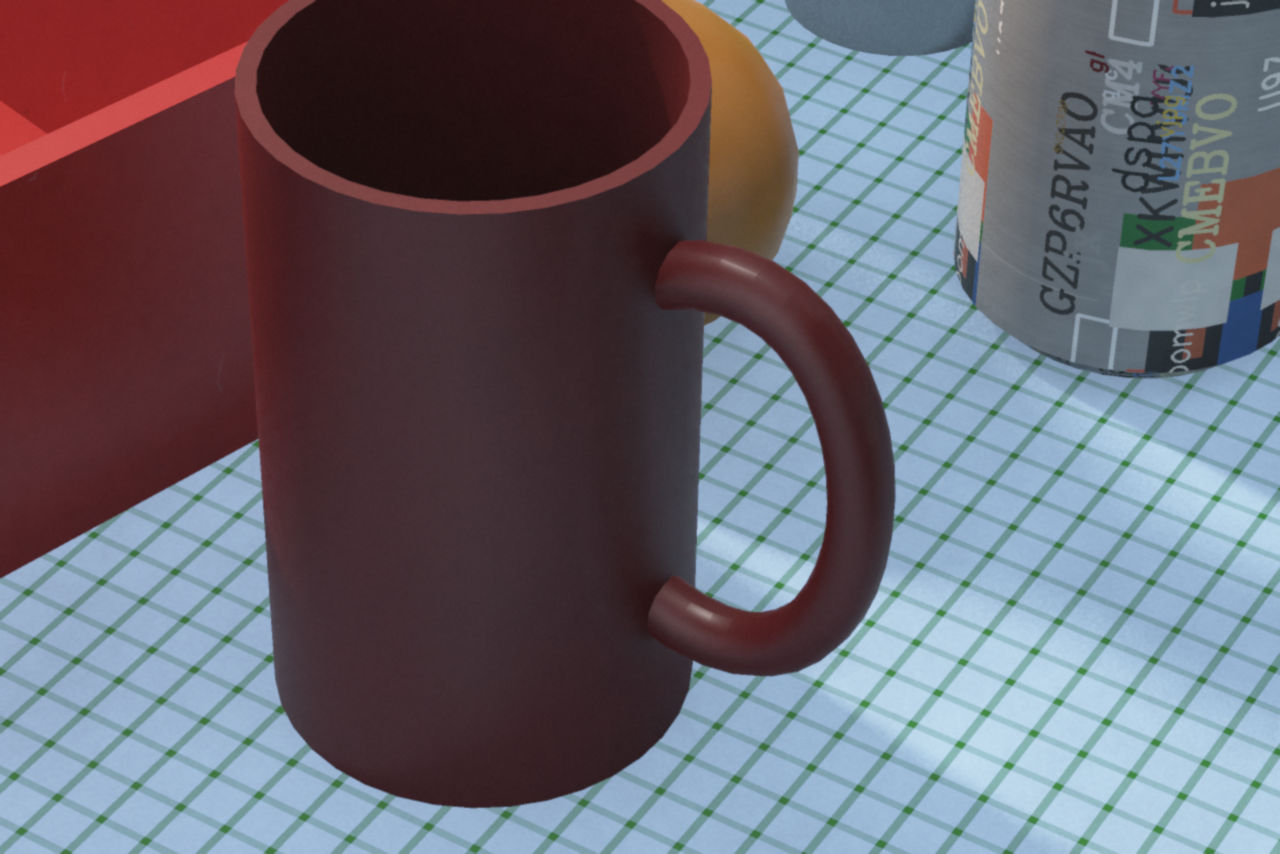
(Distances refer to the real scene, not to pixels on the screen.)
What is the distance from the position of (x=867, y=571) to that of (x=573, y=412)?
4.9cm

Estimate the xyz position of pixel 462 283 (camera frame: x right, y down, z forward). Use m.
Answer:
(-0.024, -0.020, 0.478)

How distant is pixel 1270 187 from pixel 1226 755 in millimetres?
105

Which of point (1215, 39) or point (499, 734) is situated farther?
point (1215, 39)

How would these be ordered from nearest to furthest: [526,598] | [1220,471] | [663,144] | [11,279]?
[663,144] < [526,598] < [11,279] < [1220,471]

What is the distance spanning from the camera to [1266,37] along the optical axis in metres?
0.578

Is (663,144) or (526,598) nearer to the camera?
(663,144)

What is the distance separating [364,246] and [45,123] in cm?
21.5

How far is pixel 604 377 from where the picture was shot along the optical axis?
0.496 m

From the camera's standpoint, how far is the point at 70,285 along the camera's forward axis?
1.837 feet

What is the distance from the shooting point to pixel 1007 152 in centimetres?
60.7

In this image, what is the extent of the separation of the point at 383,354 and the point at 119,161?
0.285 ft

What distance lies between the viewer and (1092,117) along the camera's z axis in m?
0.589

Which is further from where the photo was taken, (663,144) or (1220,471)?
(1220,471)

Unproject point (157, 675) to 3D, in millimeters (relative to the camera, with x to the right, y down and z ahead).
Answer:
(-78, 40, 563)

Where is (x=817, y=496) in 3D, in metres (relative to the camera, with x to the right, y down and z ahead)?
(0.030, 0.012, 0.601)

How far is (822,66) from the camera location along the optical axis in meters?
0.705

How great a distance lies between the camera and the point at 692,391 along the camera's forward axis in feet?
1.705

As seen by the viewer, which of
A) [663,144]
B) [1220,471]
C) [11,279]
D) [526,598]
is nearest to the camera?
[663,144]

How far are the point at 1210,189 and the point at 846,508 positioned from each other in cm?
13.0

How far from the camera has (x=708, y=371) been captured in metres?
0.627

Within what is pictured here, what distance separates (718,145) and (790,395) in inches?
2.04

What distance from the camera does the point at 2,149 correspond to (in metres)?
0.673
